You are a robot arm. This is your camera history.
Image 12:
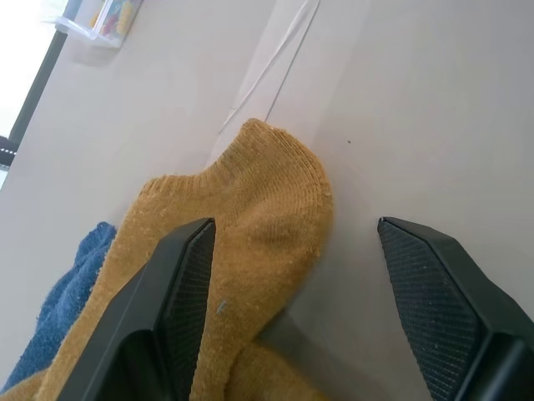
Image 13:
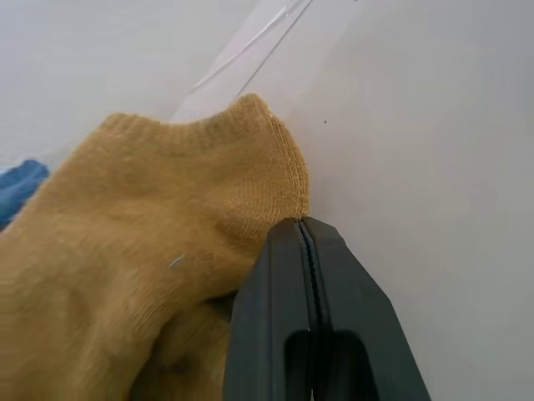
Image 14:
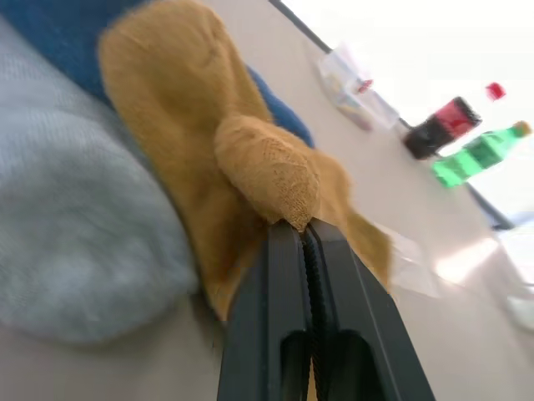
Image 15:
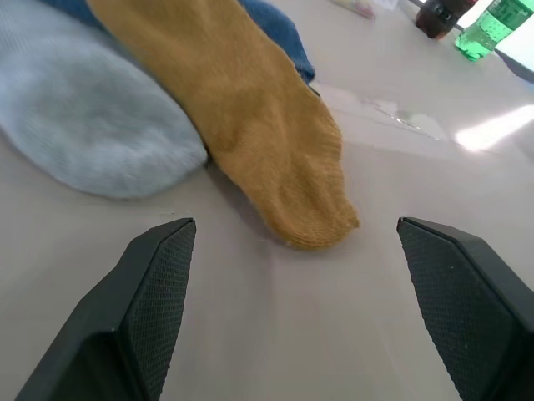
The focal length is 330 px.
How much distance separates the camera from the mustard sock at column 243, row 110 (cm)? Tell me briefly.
Looks like 15.8 centimeters.

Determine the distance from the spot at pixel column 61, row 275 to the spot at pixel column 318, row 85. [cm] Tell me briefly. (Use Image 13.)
Approximately 11.4 centimeters.

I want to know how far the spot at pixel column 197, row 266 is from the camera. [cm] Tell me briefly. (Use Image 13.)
Estimated at 8.9 centimeters.

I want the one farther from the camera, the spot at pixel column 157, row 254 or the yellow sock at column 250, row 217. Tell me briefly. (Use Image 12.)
The yellow sock at column 250, row 217, I'd say.

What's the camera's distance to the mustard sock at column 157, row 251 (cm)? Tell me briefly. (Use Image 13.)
It's about 9.1 centimeters away.

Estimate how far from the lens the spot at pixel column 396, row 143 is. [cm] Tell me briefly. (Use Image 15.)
The depth is 27.4 centimeters.

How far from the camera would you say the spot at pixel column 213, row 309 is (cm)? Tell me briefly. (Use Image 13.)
9.0 centimeters.

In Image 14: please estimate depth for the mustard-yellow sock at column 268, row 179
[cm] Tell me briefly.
About 9.7 centimeters from the camera.

